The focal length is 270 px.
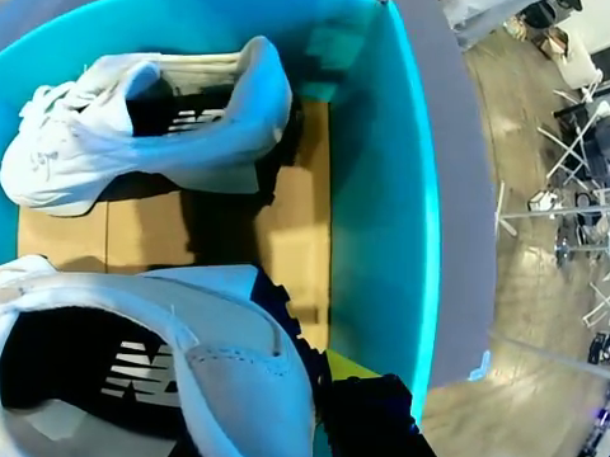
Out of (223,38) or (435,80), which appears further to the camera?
(435,80)

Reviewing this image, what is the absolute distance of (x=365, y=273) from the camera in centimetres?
17.0

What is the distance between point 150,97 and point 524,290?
204.4 cm

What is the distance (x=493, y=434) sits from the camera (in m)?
1.268

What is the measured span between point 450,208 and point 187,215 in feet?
0.915

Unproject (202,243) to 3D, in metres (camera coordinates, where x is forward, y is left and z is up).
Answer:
(0.219, 0.088, -0.012)

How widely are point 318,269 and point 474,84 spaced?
187.5 cm

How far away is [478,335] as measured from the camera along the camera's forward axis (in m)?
0.283

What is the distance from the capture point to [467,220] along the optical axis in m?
0.287

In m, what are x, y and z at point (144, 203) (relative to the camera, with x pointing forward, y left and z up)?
(0.210, 0.144, 0.025)

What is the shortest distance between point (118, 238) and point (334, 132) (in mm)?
219

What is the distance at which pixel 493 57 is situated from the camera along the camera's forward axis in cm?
146.1

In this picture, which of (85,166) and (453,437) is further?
(453,437)

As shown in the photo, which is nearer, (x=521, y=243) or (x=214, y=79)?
(x=214, y=79)

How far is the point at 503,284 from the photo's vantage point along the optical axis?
1.278 m

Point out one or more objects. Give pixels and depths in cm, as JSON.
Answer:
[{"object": "box", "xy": [400, 192], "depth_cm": 13.1}]

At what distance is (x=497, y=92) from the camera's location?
140.5cm

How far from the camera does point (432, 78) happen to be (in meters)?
0.296
